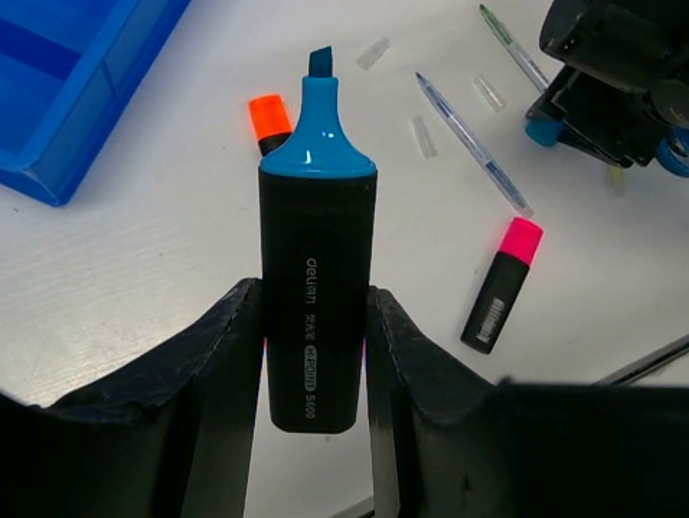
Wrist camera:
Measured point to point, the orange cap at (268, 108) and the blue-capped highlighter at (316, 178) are 30 centimetres apart.
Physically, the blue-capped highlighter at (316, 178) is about 10 centimetres in length.
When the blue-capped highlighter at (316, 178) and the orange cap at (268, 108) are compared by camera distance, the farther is the orange cap.
